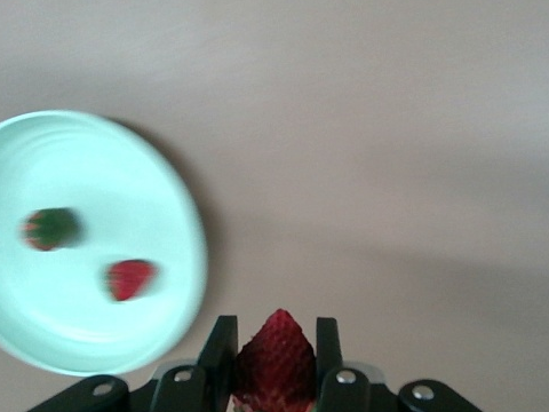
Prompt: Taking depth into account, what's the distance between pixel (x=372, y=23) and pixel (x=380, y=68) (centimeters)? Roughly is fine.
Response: 3 cm

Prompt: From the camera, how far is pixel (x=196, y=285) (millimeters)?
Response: 316 mm

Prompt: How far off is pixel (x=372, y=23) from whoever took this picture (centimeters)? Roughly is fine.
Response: 28 cm

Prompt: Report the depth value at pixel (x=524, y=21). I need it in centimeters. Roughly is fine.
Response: 26 cm

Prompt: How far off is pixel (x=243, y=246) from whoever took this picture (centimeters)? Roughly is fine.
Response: 33 cm

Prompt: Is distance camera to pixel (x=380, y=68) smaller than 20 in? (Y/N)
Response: Y

